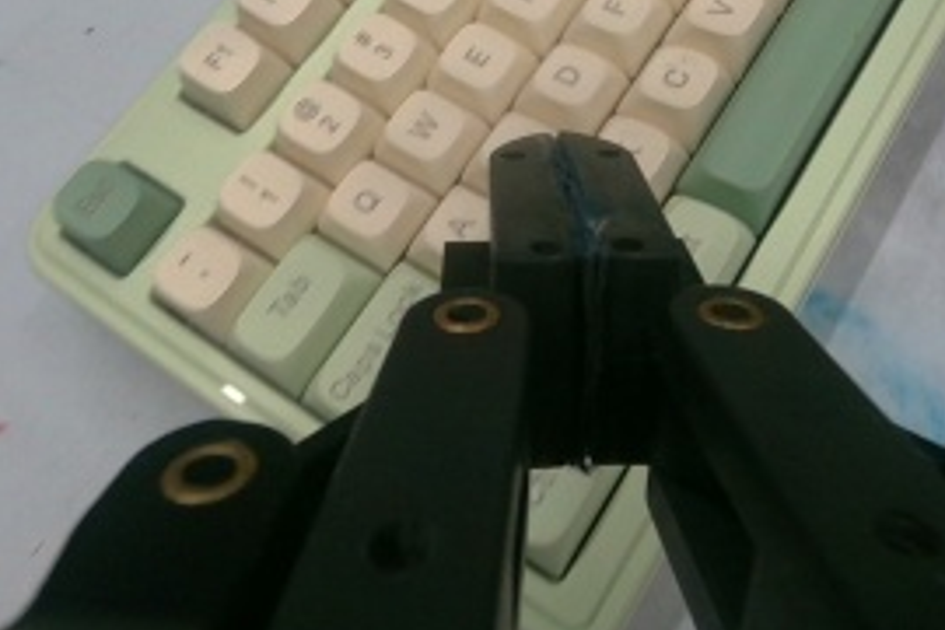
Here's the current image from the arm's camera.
In a left-right mirrored copy of this photo, which side shows the green space bar, right or left?
1. right
2. left
2

In an unmirrored copy of the camera image, which side of the key at pixel (376, 208) would the green space bar appear on: left or right?
1. left
2. right
2

